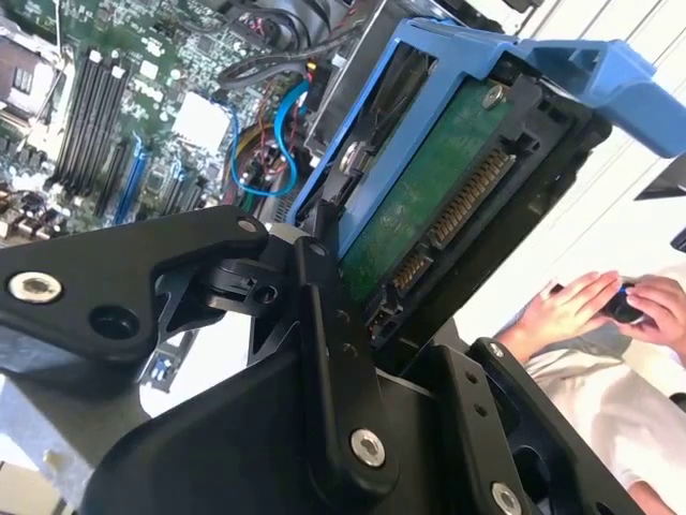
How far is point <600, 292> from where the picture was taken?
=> 64.6cm
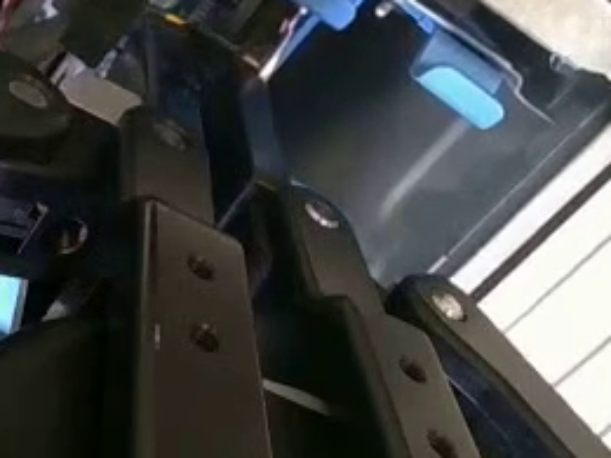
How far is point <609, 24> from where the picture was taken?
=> 14.4cm
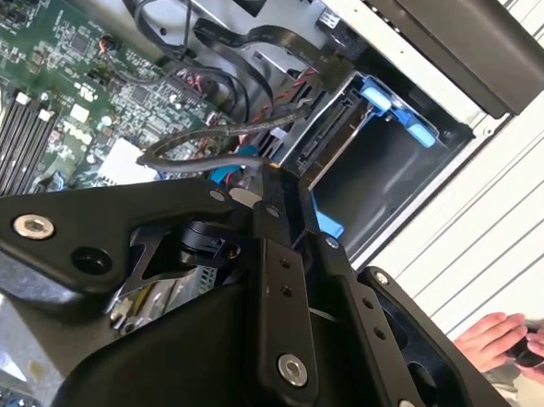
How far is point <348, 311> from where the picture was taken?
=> 9.0cm
